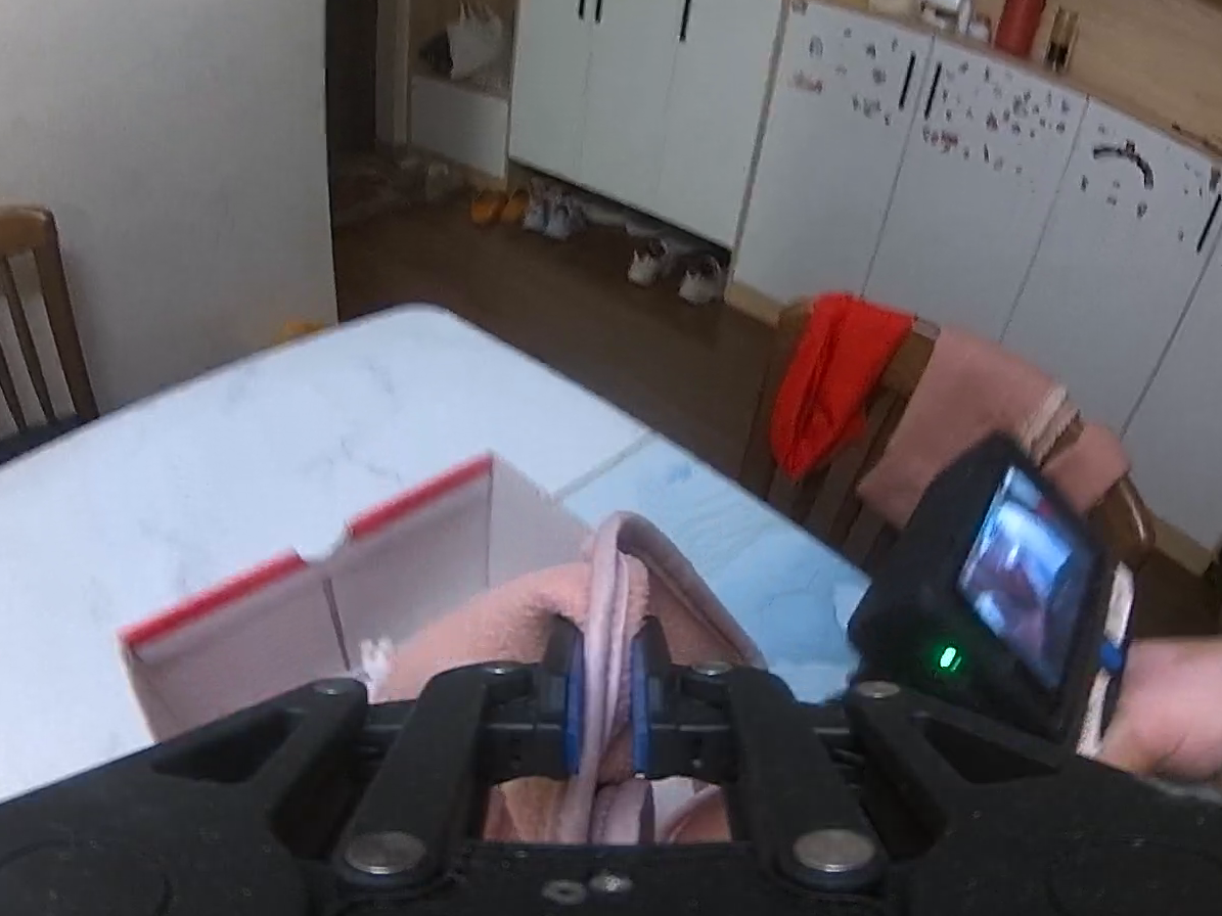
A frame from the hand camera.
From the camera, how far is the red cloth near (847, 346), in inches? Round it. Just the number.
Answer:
28
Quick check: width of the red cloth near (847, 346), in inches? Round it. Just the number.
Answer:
3
